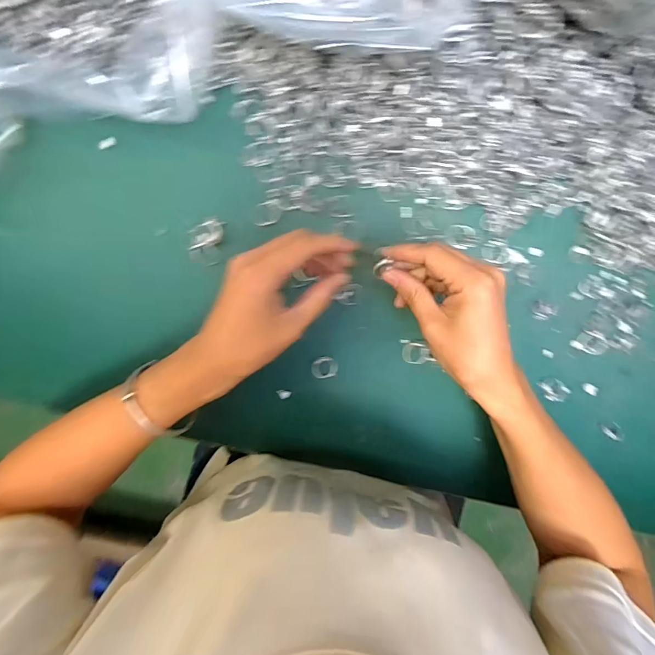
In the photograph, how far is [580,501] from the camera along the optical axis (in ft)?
0.98

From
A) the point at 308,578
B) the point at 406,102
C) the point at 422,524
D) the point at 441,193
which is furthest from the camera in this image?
the point at 441,193

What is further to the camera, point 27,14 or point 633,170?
point 633,170

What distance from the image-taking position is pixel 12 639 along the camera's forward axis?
19.5cm

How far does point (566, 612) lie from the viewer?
0.839 feet

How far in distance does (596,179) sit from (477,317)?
0.23 metres

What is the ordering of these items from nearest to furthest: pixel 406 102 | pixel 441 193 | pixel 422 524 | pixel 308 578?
pixel 308 578, pixel 422 524, pixel 406 102, pixel 441 193

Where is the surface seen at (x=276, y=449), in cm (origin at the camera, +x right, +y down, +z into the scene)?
(-4.9, 11.7, 38.8)

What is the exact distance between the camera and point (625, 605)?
0.838 feet

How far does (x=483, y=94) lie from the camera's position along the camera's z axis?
291mm

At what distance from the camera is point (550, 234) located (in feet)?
1.20

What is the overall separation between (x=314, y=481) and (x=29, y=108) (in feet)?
1.15

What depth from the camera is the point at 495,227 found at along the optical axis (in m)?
0.36

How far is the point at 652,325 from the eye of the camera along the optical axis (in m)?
0.39

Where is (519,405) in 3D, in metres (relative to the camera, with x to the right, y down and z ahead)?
(0.132, 0.053, 0.264)

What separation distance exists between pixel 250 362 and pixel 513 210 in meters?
0.28

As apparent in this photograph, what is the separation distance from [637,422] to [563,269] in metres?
0.19

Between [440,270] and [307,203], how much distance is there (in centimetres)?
15.3

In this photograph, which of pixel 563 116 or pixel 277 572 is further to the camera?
pixel 563 116

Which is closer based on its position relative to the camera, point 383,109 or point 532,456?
point 532,456

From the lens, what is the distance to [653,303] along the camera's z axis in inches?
14.98

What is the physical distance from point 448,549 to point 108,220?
438 mm

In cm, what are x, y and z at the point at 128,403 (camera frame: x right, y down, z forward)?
(-13.8, 5.2, 28.3)
